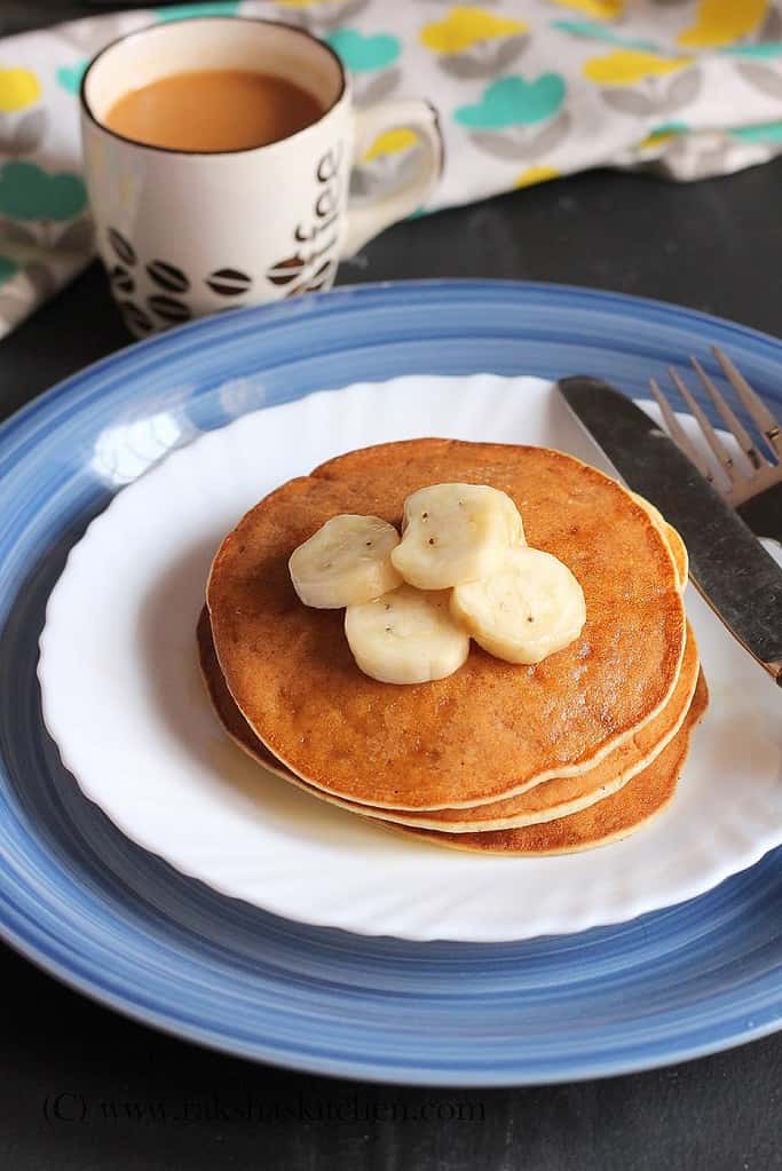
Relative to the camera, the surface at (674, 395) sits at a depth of 66.8 centimeters.
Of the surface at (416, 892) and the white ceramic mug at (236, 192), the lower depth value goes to the surface at (416, 892).
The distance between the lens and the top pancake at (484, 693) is 53.7 centimeters.
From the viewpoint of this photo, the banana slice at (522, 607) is 53.5 centimeters away.
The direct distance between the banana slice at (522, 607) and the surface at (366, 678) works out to 4.3 centimeters.
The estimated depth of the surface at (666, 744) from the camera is 55.3 centimeters.
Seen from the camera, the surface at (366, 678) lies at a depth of 54.3 centimeters.
